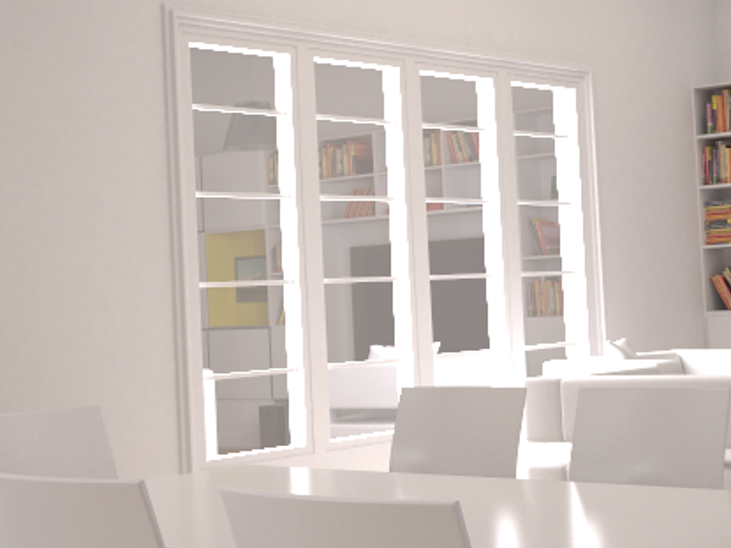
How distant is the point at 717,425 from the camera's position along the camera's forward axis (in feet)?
13.5

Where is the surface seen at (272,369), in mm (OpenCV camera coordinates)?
(-432, 438, 7240)

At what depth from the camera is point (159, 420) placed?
665 centimetres

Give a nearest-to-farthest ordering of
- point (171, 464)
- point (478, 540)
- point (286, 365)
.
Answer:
point (478, 540) → point (171, 464) → point (286, 365)

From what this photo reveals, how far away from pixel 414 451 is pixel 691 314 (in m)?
5.58

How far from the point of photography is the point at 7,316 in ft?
20.0

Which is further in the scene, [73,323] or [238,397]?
[238,397]

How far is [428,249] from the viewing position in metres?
8.13

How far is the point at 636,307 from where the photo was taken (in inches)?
375

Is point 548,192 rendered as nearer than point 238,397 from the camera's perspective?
No

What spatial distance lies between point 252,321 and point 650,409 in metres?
3.14

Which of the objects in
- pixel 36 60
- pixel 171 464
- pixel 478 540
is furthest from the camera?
pixel 171 464

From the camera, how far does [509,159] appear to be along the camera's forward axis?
8628 millimetres

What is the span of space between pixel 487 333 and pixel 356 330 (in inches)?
41.6

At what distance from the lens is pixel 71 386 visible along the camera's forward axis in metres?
6.31

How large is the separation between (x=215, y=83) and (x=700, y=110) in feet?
14.0

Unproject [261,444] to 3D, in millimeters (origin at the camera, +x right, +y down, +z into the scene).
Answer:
(-475, 779, 7165)

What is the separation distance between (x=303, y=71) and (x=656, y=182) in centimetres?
319

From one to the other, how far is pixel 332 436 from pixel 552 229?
2170 mm

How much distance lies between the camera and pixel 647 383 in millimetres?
6018

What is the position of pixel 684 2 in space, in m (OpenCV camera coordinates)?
(2.08, -1.77, 10.15)

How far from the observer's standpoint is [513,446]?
453cm

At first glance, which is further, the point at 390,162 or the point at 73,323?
the point at 390,162
